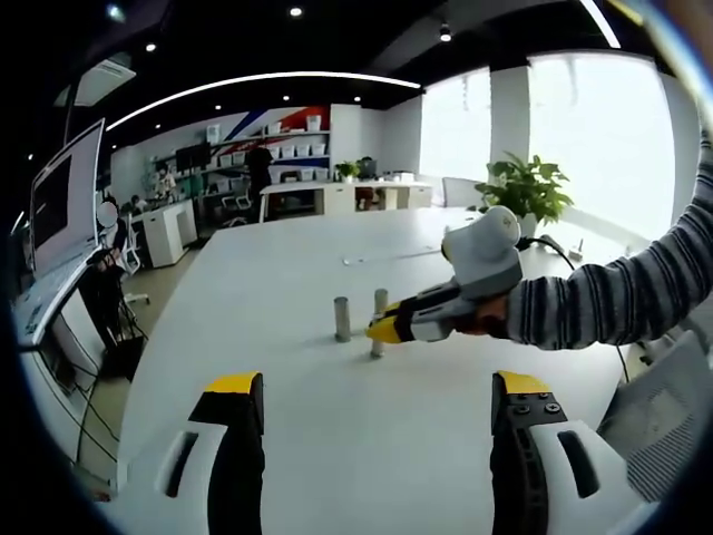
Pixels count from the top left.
Give me the range from the camera to the surface at (250, 422).
[A] 6.5 cm
[B] 9.2 cm
Answer: A
Find the distance between the surface at (467, 284) and the surface at (226, 197).
[A] 300.4 cm
[B] 518.4 cm
Answer: B
Is the surface at (226, 197) or is the surface at (467, 284) the farther one from the camera?
[A] the surface at (226, 197)
[B] the surface at (467, 284)
Answer: A
Tell me how far into the scene the surface at (232, 242) sits, measured from the camera.
[A] 73.4 cm
[B] 37.3 cm
Answer: A
Is the surface at (460, 161) out past 240 cm from the camera?
[A] Yes
[B] No
Answer: A
From where this photo was taken, how far away is the surface at (396, 283)?
[A] 48.6 cm
[B] 25.6 cm
[C] 7.1 cm
[D] 13.5 cm
Answer: A
How distant is the surface at (460, 161) from the surface at (250, 422)?
[A] 244.5 cm
[B] 399.6 cm
Answer: B
Judging from the image, how far is the surface at (396, 283) from the surface at (232, 242)?
[A] 61.7 cm
[B] 274.6 cm
[C] 130.2 cm
[D] 579.5 cm
Answer: A
